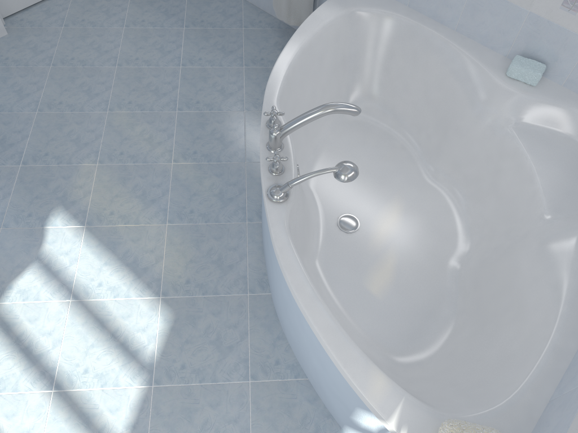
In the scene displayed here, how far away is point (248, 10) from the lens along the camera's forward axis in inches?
116

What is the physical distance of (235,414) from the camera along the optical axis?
1.68 meters

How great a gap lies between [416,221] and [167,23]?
1815 mm

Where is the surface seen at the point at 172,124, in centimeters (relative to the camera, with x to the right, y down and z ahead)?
(-56, -44, 241)

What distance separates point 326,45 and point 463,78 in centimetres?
61

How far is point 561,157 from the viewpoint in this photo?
76.2 inches

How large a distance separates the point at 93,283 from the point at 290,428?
916mm

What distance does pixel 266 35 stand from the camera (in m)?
2.84

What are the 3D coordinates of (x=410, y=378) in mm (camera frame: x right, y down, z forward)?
(414, 551, 1704)

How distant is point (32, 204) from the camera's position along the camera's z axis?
6.93ft

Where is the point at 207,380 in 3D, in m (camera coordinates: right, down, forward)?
(-0.28, 0.57, 1.74)

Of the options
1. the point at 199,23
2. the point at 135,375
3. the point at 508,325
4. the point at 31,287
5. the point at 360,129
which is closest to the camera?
the point at 508,325

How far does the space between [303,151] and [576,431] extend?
154cm

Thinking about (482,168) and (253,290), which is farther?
(482,168)

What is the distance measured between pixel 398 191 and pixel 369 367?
3.47ft

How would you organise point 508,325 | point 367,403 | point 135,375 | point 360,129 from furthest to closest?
point 360,129, point 135,375, point 508,325, point 367,403

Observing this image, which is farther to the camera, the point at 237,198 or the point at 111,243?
the point at 237,198

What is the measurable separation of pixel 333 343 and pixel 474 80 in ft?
4.41

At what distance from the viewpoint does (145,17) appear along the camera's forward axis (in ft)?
9.42

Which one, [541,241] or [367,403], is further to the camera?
[541,241]

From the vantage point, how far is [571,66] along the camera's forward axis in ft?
6.45

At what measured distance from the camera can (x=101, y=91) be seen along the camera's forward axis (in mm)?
2515

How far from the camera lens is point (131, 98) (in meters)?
2.50
